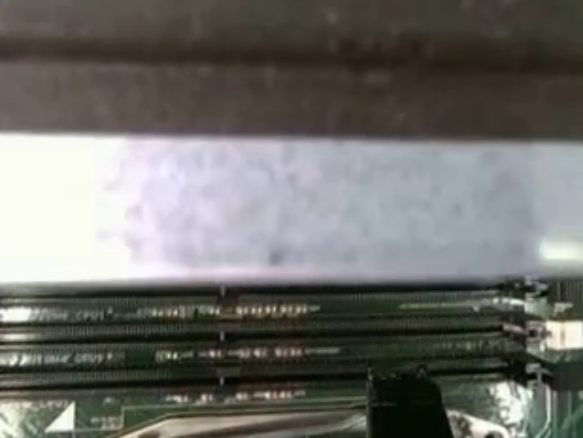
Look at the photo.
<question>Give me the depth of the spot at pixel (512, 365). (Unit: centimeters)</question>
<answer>18.8 cm</answer>
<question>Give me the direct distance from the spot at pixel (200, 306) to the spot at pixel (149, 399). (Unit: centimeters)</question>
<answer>2.4 cm</answer>
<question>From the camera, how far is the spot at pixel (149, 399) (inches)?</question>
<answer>7.3 in</answer>
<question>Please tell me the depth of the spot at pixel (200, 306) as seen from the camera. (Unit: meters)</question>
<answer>0.184 m</answer>
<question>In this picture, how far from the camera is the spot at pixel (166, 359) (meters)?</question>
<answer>0.184 m</answer>
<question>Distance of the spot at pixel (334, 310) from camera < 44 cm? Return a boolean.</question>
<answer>true</answer>
